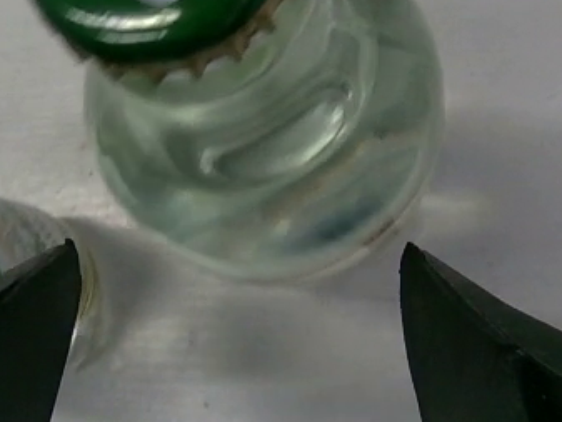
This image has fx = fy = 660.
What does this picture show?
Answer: It shows a close view from above of a clear bottle with a green crimped cap on a pale surface, with dark gripper fingers at the edges.
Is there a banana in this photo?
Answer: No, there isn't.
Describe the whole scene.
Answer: A clear glass-like bottle with a shiny green cap stands on a pale greyish surface, seen from above. Part of another rounded, light-coloured object shows at the left edge. Two dark gripper fingers reach in from the lower corners.
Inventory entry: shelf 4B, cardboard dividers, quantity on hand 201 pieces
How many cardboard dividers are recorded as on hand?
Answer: 201 pieces
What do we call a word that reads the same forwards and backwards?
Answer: It is called a palindrome.
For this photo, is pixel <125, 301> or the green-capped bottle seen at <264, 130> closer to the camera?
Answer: the green-capped bottle seen at <264, 130>
